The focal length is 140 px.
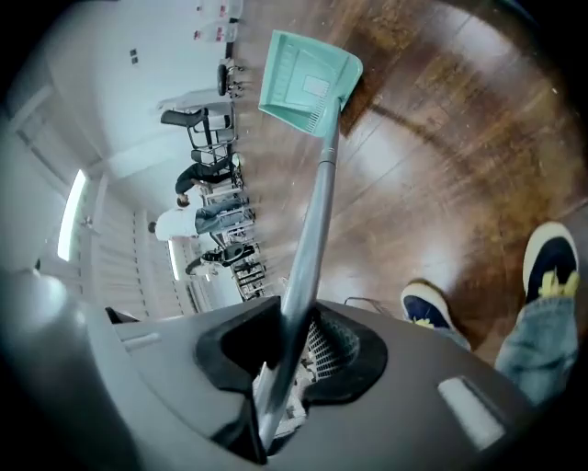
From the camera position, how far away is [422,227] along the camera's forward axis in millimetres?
231

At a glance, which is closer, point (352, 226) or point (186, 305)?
point (352, 226)

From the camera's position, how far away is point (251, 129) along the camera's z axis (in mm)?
1049

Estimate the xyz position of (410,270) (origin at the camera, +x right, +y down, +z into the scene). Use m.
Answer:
(0.276, 0.093, 0.271)

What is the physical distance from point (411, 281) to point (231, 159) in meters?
2.519

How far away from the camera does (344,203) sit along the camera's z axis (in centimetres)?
42.4

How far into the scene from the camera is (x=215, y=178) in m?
2.283

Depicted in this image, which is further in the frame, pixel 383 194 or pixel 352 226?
pixel 352 226

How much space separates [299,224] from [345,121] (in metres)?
0.540

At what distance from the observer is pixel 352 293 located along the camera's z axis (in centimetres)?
48.6

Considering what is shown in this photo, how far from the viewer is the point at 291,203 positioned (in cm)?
77.7

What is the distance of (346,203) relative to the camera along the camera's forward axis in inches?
16.30

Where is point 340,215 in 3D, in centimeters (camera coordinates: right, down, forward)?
(15.3, -5.6, 45.5)

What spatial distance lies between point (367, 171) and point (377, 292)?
358 millimetres

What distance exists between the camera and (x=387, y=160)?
260mm

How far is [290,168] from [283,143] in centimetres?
15.2

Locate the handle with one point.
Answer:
(309, 248)

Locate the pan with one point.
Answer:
[309, 84]

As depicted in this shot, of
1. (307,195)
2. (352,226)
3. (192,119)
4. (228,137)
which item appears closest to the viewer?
(352,226)
